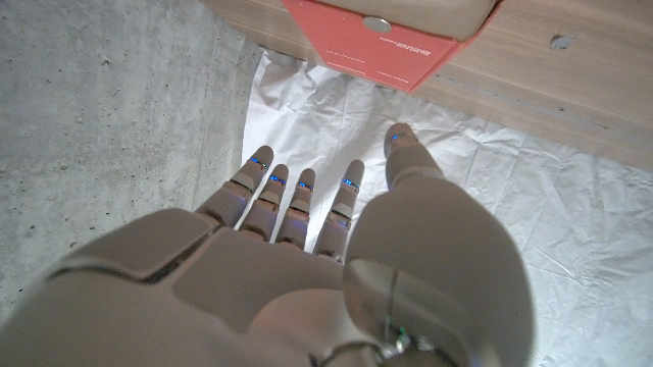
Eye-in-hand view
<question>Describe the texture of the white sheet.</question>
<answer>Wrinkled and creased</answer>
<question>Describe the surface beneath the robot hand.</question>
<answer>The hand is above a white sheet laid next to a rough grey surface and a wooden one.</answer>
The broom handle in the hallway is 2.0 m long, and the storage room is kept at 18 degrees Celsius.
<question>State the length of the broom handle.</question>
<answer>The broom handle is 2.0 m long.</answer>
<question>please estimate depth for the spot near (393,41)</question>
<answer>Seen from the camera, the spot near (393,41) lies at a depth of 20.6 cm.</answer>
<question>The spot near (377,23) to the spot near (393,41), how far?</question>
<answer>distance from the spot near (377,23) to the spot near (393,41) is roughly 3.4 cm</answer>
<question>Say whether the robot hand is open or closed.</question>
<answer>Open, with fingers extended</answer>
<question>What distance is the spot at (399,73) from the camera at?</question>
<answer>The picture puts the spot at (399,73) at a depth of 30.2 cm.</answer>
